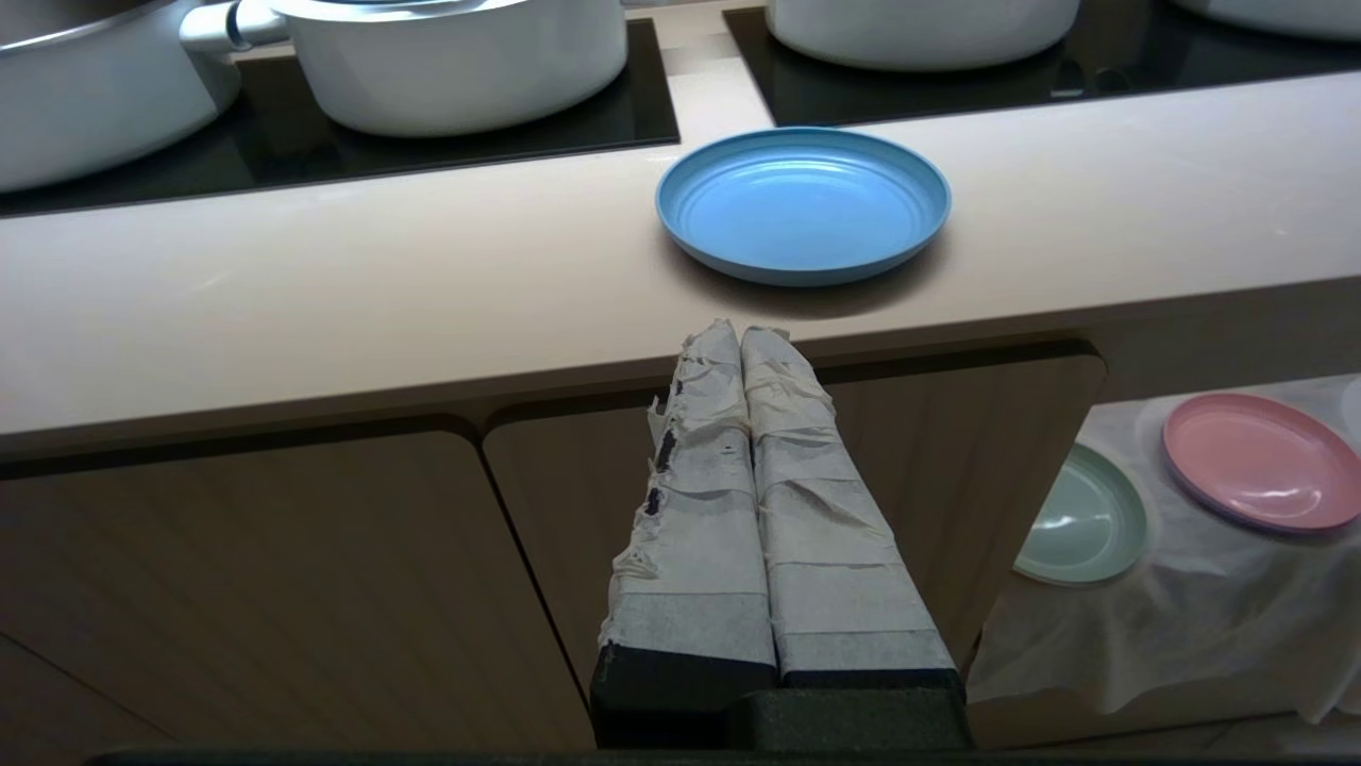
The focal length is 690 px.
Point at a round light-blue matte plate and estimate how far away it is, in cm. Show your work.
Location: (795, 205)
Edges: (657, 207), (950, 207)
Span in the image = 950 − 657 = 293 px
True span ≈ 19.4 cm
Distance from the camera = focal length × true span ÷ span in the image = 690 × 19.4 ÷ 293 = 45.7 cm
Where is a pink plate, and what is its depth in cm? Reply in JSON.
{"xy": [1259, 459], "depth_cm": 80.4}
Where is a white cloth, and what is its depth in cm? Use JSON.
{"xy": [1236, 602], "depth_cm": 75.4}
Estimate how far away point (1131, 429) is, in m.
0.87
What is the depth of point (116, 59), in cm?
58.7
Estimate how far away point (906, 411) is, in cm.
44.7
